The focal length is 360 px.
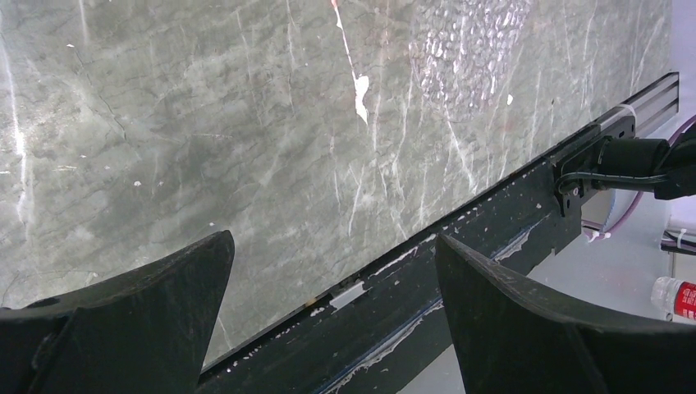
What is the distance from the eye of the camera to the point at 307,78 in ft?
0.742

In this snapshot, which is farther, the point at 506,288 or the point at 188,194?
the point at 188,194

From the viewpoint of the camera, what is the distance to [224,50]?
0.197m

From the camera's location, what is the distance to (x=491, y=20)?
31.3cm

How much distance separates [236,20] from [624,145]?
44.9 centimetres

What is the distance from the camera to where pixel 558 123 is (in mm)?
399

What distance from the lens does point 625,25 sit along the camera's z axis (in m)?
0.455

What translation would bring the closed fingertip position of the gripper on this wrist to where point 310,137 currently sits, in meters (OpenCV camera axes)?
(-0.018, -0.058, 0.084)

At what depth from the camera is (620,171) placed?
1.355 feet

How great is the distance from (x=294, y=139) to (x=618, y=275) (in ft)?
1.957

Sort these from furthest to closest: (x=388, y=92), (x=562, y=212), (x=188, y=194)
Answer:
(x=562, y=212) > (x=388, y=92) > (x=188, y=194)

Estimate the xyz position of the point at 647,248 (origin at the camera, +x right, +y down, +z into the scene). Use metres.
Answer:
(0.528, 0.086, 0.615)

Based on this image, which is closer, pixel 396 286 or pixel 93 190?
pixel 93 190

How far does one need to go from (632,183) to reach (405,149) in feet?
1.016

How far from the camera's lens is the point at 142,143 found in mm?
182

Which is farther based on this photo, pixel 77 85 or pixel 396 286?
pixel 396 286

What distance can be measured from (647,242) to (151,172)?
0.763 metres

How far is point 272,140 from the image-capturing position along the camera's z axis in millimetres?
220

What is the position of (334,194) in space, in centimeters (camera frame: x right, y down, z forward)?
(-0.9, -0.4, 25.0)

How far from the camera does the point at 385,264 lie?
11.30 inches

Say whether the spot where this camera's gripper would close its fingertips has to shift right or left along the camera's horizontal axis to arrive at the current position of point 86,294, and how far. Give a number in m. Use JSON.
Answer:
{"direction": "left", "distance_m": 0.055}

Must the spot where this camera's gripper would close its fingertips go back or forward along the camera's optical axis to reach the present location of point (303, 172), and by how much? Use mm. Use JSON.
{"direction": "forward", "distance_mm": 85}

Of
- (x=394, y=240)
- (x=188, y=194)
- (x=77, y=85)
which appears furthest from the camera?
(x=394, y=240)

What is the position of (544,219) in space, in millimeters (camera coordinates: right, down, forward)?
(226, 23, 402)

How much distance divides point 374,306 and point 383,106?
0.514 ft

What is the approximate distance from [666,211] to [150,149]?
2.725 ft

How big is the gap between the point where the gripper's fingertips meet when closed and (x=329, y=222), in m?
0.103
